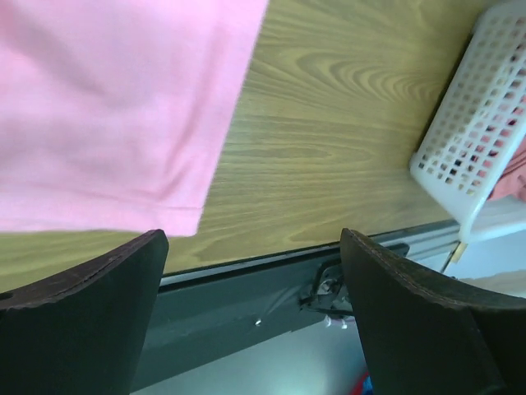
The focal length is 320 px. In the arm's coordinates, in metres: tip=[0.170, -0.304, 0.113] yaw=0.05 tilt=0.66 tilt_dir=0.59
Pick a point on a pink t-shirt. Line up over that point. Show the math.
Pink t-shirt: pixel (119, 90)
Going straight down, the gripper lands at: (171, 157)
Offset right in the picture ≈ -0.024 m
Offset up in the picture ≈ 0.049 m
Picture right, in the arm's axes = (cos(yaw), sin(yaw)) = (cos(0.05), sin(0.05)) = (0.999, 0.050)
Picture up, in the arm's axes = (-sin(yaw), cos(yaw)) = (-0.050, 0.999)
Move = offset right × picture right + offset up × picture up = -0.024 × (0.999, 0.050) + 0.049 × (-0.050, 0.999) = (-0.026, 0.048) m
Goal = tip + move = (0.170, -0.304) + (-0.026, 0.048) = (0.144, -0.256) m
Distance to move = √((-0.026)² + 0.048²) = 0.055 m
Lined up before the move (within 0.02 m)? 0.055 ≥ 0.02, so no
